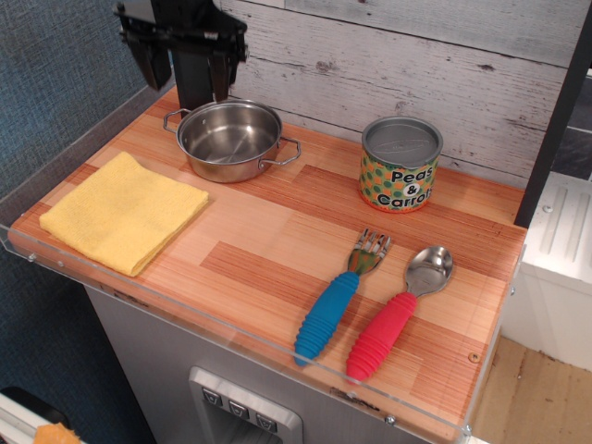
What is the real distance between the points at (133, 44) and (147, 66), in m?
0.020
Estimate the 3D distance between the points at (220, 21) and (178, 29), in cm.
3.1
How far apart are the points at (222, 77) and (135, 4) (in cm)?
8.4
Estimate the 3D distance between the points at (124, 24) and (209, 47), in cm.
6.9
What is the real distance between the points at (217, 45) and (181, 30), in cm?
2.8
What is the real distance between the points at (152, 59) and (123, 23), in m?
0.033
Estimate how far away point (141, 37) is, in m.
0.424
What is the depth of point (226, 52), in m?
0.413
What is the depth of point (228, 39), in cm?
41.4
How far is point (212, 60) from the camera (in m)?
0.418
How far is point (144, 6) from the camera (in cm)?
42.1
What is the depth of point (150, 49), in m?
0.430
